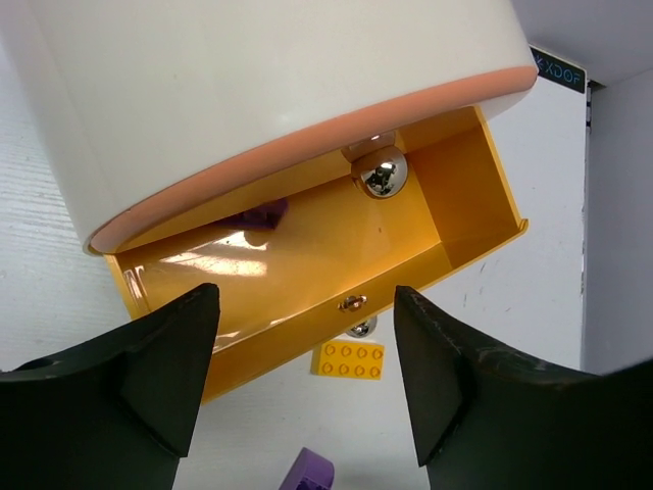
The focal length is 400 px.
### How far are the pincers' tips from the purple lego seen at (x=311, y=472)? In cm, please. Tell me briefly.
approx 25.7cm

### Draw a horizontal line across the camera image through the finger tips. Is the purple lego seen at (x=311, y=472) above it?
no

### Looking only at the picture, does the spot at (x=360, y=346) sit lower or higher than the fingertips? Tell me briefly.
In the picture, the spot at (x=360, y=346) appears lower than the fingertips.

